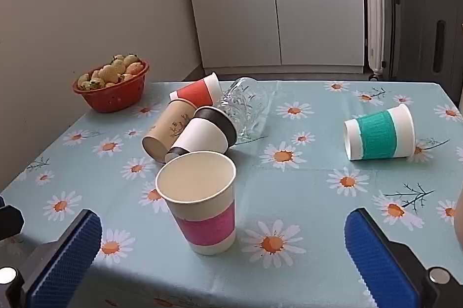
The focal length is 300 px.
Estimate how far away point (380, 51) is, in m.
1.345
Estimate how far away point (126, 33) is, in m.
1.213
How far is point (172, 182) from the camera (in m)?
0.290
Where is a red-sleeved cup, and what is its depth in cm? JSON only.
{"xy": [204, 92], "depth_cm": 53.3}
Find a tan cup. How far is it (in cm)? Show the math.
Position in the image: (179, 112)
Endpoints: (150, 155), (185, 100)
Apparent size = √((185 − 150)² + (155 − 100)²) = 65 px
Real size ≈ 10.3 cm
Distance = focal length × real size / apparent size = 300 × 10.3 / 65 = 47.5 cm
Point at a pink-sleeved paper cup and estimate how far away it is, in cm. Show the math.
Position in the image: (195, 184)
Endpoints: (167, 203), (234, 203)
Apparent size = 234 − 167 = 67 px
Real size ≈ 6.1 cm
Distance = focal length × real size / apparent size = 300 × 6.1 / 67 = 27.3 cm
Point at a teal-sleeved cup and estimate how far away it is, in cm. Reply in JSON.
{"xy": [382, 134], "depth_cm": 35.0}
